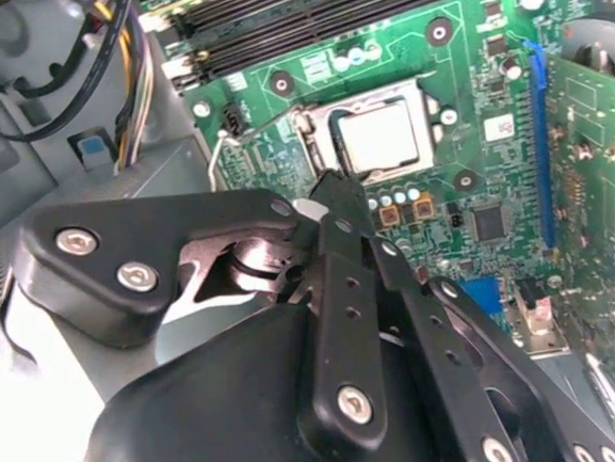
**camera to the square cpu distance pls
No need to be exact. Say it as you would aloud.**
twenty-one centimetres

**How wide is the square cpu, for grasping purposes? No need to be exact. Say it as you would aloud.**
three centimetres

